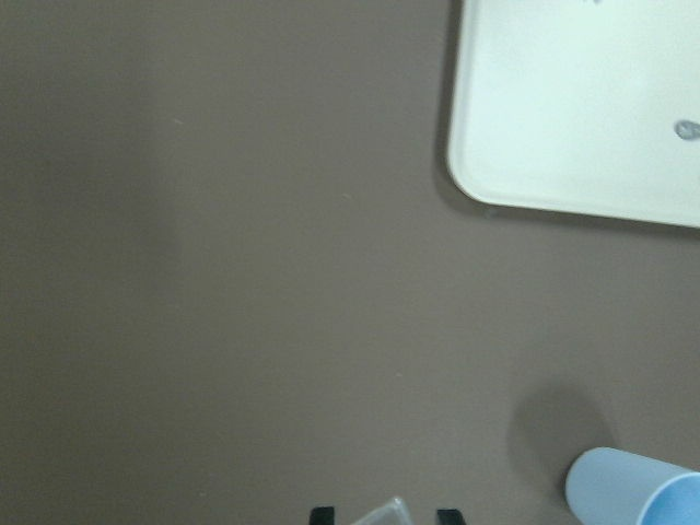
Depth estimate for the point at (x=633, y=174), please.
38.6 centimeters
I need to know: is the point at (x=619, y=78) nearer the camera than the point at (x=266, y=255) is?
No
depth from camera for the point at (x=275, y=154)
33.3 centimeters
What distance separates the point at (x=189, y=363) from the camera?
31.9 centimeters
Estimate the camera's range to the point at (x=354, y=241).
34.2 centimeters
